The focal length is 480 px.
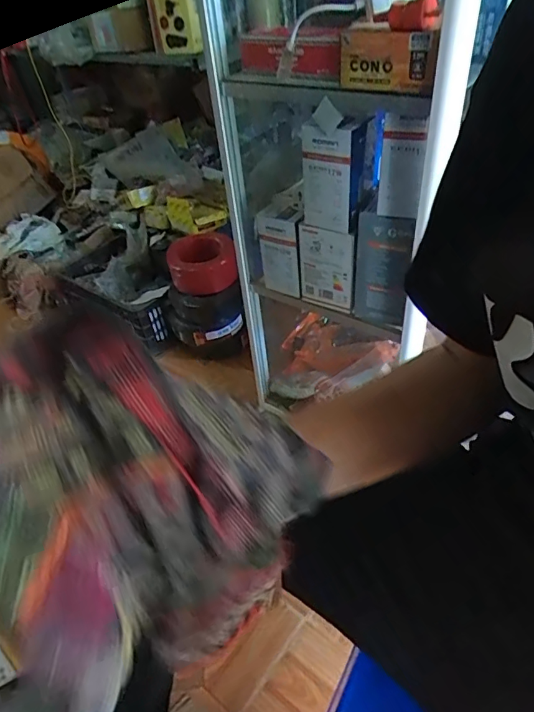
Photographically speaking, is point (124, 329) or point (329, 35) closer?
point (329, 35)

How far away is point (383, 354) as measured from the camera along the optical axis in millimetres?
1006

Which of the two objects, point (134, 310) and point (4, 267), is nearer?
point (134, 310)

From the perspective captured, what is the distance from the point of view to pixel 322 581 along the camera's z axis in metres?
0.424

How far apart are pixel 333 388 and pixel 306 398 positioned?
0.066 metres

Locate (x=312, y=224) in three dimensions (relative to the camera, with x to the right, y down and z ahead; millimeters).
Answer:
(74, -216, 786)

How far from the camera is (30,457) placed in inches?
8.24

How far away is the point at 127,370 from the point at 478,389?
0.282 m

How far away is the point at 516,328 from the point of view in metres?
0.289

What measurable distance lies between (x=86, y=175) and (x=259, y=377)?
151.6 centimetres

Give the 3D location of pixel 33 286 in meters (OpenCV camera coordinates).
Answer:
(-0.877, -0.261, 1.792)

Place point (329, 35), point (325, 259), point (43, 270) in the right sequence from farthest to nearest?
point (43, 270) → point (325, 259) → point (329, 35)

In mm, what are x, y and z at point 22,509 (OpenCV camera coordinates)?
(-91, 57, 177)

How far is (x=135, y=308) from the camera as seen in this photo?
4.789 ft

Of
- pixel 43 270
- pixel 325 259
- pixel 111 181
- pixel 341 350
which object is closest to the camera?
pixel 325 259

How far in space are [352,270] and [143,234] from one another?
1106mm

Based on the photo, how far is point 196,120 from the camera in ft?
7.407

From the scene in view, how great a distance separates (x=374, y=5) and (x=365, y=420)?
0.540 m

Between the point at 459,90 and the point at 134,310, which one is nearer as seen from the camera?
the point at 459,90

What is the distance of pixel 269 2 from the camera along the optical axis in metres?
1.359

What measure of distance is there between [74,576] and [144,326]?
136.7cm

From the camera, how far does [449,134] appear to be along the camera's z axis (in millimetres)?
589

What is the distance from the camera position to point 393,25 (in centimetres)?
55.3
